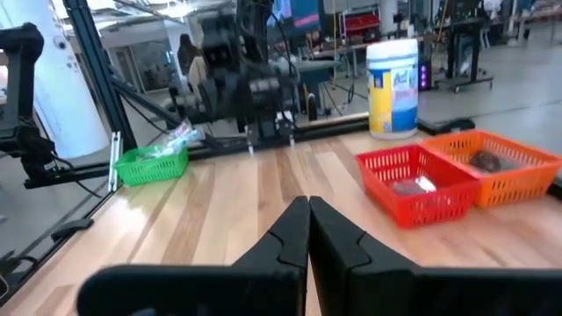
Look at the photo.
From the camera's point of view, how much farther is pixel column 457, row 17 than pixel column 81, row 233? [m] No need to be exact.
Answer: Close to 3.9 m.
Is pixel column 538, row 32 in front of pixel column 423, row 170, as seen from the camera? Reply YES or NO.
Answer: NO
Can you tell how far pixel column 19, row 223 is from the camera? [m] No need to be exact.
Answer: The depth is 2.3 m.
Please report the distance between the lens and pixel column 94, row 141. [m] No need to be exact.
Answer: Around 4.1 m.
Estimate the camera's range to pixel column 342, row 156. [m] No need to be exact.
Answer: 0.6 m, roughly.
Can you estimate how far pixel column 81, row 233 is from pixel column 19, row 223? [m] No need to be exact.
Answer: Just about 2.6 m.
